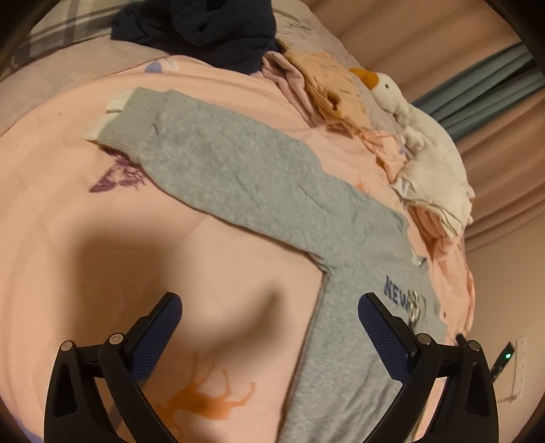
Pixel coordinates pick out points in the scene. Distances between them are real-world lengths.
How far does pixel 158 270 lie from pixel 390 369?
14.0 centimetres

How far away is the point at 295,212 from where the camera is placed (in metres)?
0.210

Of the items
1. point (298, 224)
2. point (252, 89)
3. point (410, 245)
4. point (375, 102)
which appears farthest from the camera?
point (375, 102)

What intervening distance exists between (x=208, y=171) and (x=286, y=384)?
0.188m

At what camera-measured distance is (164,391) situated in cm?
9.2

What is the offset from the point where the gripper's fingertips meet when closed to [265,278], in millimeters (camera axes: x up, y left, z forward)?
(-1, 5, 37)

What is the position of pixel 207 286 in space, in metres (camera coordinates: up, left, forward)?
(-0.036, 0.044, 0.138)

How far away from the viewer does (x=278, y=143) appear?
22.5 centimetres

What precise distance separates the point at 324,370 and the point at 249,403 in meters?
0.076

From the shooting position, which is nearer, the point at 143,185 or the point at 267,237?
the point at 143,185

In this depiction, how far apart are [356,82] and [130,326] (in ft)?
2.159

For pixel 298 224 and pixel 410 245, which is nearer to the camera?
pixel 298 224

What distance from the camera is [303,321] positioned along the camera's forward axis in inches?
6.83

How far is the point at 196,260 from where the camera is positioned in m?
0.140

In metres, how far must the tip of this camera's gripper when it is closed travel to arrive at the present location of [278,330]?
0.050

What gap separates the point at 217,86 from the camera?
209 millimetres

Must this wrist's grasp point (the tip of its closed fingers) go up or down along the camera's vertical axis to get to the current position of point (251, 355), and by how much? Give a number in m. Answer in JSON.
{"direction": "down", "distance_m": 0.055}

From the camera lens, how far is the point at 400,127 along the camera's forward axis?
1.965 ft

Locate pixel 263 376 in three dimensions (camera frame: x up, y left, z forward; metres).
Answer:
(-0.109, 0.007, 0.134)

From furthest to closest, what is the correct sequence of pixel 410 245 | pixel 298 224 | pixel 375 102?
pixel 375 102, pixel 410 245, pixel 298 224

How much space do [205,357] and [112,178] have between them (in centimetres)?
14.4

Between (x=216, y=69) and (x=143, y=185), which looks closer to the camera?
(x=143, y=185)

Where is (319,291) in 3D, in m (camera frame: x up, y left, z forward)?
(-0.056, -0.046, 0.197)

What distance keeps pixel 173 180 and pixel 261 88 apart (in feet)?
0.739

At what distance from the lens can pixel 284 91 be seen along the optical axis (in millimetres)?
301

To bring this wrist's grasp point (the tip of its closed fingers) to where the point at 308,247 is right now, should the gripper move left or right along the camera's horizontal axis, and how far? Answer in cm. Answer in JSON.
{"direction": "right", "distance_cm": 3.2}

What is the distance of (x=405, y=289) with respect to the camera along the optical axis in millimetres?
312
